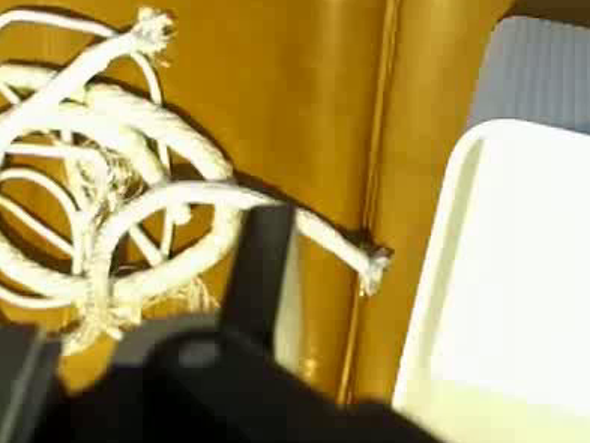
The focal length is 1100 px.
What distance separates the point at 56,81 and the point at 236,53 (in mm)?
120

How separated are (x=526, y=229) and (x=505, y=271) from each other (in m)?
0.034

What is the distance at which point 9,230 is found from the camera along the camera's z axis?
0.780 metres

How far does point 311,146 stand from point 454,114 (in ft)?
0.303

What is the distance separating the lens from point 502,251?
69.5 cm

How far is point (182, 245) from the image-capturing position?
75.5 cm

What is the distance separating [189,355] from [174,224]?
63.3 centimetres

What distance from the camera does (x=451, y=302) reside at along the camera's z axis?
0.720 metres

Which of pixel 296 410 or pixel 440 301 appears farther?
pixel 440 301

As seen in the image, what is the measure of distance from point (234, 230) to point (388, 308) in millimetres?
114

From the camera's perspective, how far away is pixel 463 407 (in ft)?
2.397

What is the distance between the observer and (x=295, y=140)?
68.9cm

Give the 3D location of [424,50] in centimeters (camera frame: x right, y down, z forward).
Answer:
(7.6, -10.1, 64.2)

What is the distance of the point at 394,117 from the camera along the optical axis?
66.8cm

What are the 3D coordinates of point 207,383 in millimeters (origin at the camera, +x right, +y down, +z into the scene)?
(-8, 16, 112)

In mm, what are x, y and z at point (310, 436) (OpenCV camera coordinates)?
(2, 19, 100)

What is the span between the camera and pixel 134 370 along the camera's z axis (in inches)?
4.78

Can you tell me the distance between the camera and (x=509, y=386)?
0.740 metres

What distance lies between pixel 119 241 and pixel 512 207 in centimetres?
26.9

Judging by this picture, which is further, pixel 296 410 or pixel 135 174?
pixel 135 174
